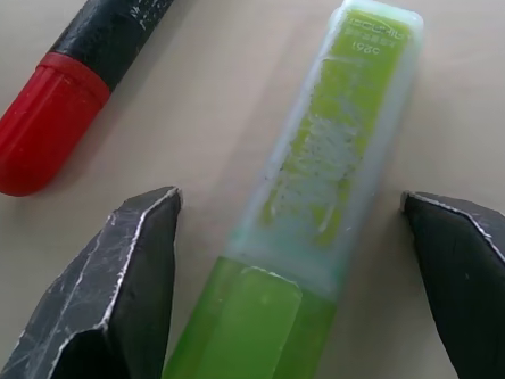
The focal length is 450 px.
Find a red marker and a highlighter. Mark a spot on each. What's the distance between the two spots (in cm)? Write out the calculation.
Red marker: pixel (42, 125), depth ≈ 10.3 cm
Highlighter: pixel (255, 334), depth ≈ 8.3 cm
Offset across the image ≈ 6.3 cm
Depth offset = 10.3 - 8.3 = 2.0 cm
Straight-line distance = √(offset across the image² + depth offset²) = √(6.3² + 2.0²) = 6.6 cm
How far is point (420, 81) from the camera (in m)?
0.120
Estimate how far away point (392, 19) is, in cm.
11.1
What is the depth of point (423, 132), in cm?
11.4
